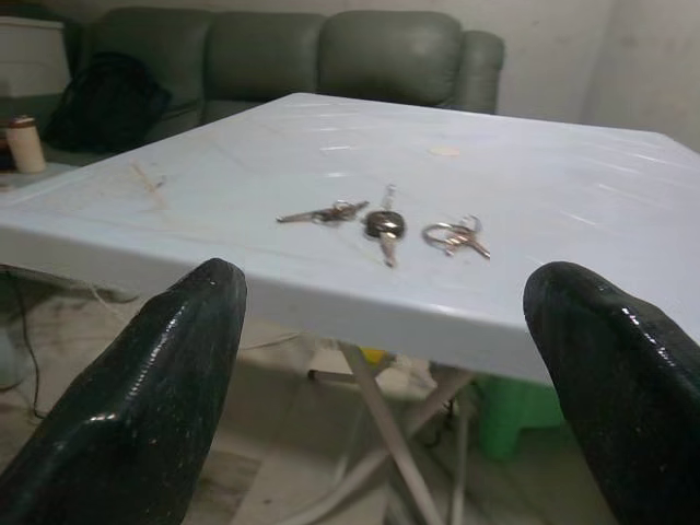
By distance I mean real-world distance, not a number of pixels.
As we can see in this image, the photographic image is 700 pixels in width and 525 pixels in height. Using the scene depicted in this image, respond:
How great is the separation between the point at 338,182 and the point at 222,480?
75.1 centimetres

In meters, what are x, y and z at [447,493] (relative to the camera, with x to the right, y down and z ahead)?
(0.203, 0.477, 0.890)

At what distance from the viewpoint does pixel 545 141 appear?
0.72 meters

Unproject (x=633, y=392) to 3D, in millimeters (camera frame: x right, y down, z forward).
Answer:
(43, 21, 67)

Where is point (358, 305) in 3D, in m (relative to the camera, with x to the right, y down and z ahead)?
(0.008, 0.032, 0.281)

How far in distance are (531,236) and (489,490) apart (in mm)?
742

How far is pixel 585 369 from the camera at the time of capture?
0.08m

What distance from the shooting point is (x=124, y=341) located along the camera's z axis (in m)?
0.07

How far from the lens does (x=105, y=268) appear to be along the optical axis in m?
0.34

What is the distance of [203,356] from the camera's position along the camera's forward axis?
0.08 m

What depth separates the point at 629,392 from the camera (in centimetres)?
6.7

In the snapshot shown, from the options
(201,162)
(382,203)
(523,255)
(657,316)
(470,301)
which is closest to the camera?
(657,316)

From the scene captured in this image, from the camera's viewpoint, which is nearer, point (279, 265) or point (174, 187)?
point (279, 265)

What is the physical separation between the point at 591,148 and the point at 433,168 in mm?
323

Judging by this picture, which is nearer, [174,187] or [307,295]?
[307,295]

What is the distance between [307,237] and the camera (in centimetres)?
35.3

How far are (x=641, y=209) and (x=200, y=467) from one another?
19.60 inches

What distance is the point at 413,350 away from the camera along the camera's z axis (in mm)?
279

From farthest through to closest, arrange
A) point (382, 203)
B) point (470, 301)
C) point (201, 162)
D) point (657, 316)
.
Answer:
point (201, 162), point (382, 203), point (470, 301), point (657, 316)

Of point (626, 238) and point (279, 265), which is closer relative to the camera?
point (279, 265)

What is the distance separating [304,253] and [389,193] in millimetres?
153

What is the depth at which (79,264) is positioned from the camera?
0.34 m

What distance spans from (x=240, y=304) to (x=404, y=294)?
19.4cm
